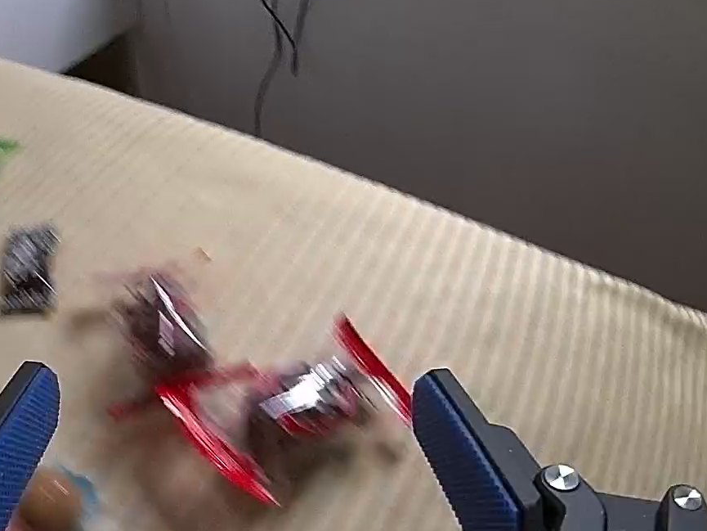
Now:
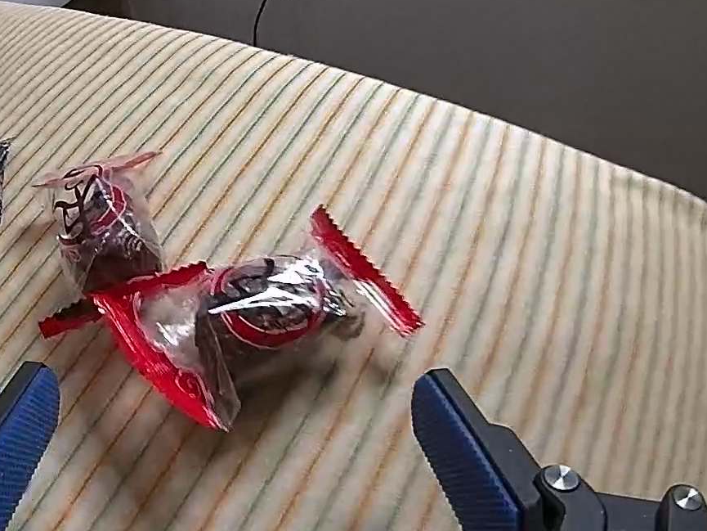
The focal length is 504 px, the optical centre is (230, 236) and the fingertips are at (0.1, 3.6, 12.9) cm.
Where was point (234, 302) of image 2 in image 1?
[276, 395]
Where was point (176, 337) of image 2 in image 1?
[226, 423]
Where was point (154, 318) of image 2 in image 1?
[207, 408]
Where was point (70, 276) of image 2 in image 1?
[129, 366]
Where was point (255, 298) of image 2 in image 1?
[291, 392]
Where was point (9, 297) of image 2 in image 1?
[68, 380]
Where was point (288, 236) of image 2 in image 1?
[316, 339]
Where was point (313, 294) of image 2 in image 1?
[338, 389]
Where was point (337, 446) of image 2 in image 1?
[357, 511]
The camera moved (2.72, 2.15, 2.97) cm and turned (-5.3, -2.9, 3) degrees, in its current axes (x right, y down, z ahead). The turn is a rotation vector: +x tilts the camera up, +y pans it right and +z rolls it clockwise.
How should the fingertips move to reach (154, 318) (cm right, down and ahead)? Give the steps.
Same point in image 1: (207, 408)
Lens distortion: small
With the camera's turn undone = (207, 408) rotated by (5.3, 2.9, -3) degrees = (240, 358)
Shift in x = 240 - 154 = 86 px
Pixels from centre = 240 - 230 = 10 px
Depth = (focal length * move right - pixels from centre * move ahead) / shift = (504 * 2.72 - 10 * 2.97) / 86 = (1370.88 - 29.7) / 86 = 1341.18 / 86 = 15.6 cm
Right of the camera = (x - centre x) * depth / focal length = (154 - 230) * 15.6 / 504 = -2.4 cm
Down from the camera = (y - centre y) * depth / focal length = (318 - 236) * 15.6 / 504 = 2.5 cm
Offset = (right, down, depth) - fingertips = (-2.4, 2.5, 15.6) - (0.1, 3.6, 12.9) = (-2.5, -1.1, 2.7) cm
Would the fingertips close on that exact spot? no
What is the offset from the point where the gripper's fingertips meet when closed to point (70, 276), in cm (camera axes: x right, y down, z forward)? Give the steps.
Same point in image 1: (129, 366)
Lens distortion: small
With the camera's turn undone = (129, 366) rotated by (5.3, 2.9, -3) degrees = (163, 321)
Shift in x = 163 - 70 = 93 px
Pixels from centre = 163 - 230 = -67 px
Depth = (focal length * move right - pixels from centre * move ahead) / shift = (504 * 2.72 - (-67) * 2.97) / 93 = (1370.88 - (-198.99)) / 93 = 1569.87 / 93 = 16.9 cm
Right of the camera ≈ -5.6 cm
Down from the camera ≈ 1.4 cm
Offset = (right, down, depth) - fingertips = (-5.6, 1.4, 16.9) - (0.1, 3.6, 12.9) = (-5.7, -2.2, 4.0) cm
Would the fingertips close on that exact spot? no
